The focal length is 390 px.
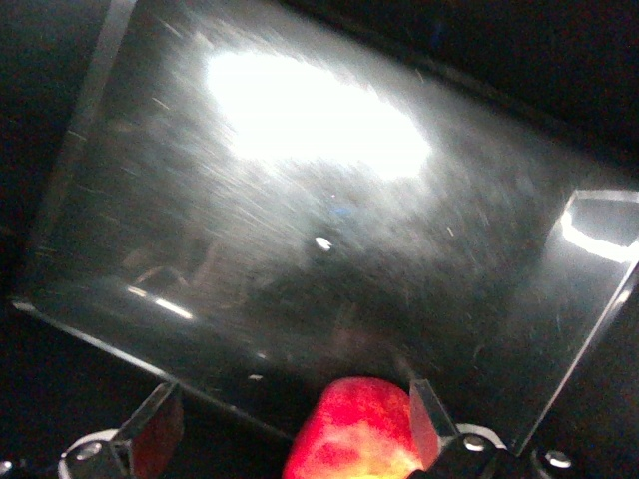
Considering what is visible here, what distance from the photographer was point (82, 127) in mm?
208

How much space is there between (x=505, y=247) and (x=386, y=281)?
2.54 inches

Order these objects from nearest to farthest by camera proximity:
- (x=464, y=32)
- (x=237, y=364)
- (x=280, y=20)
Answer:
(x=464, y=32) < (x=280, y=20) < (x=237, y=364)

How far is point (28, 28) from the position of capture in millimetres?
169

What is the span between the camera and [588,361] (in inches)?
8.01

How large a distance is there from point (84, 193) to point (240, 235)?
0.300ft

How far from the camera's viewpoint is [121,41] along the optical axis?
0.200 meters

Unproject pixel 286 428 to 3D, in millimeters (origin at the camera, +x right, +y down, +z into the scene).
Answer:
(-21, 109, 226)

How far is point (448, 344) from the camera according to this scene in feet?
0.694

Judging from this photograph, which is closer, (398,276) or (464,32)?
(464,32)

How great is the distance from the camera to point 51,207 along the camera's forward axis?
21.7 centimetres

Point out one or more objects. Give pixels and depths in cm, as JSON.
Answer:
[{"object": "glossy box floor", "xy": [301, 249], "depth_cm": 21.0}, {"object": "red-and-yellow apple", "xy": [353, 435], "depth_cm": 16.3}]

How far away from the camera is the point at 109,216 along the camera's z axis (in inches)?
8.49

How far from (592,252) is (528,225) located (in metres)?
0.036

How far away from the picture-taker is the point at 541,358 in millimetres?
208

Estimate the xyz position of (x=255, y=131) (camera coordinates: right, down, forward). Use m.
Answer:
(-0.035, -0.059, 0.202)

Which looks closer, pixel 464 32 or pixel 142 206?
pixel 464 32

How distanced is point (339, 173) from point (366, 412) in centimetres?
11.7
